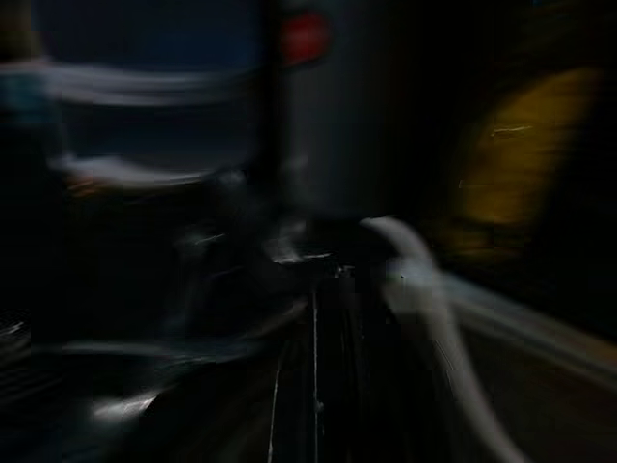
Distance of the spot at <546, 100> from the lens, in centimetres? Leave out the unit.

27.4

Distance of the spot at <193, 175> from the lens, in centimetres? Leave out the unit.

44.6

Distance of the spot at <341, 31> from the lens, in centimetres? Leave out the unit.

27.9

Distance of the spot at <186, 177> from the lens, in centimetres? Leave out the unit.

44.3

Distance of the spot at <339, 67> from the lens, in centimetres? Leave out the unit.

29.3

Distance of the spot at <319, 79> from the lens, in centimetres? Leave out the unit.

30.2

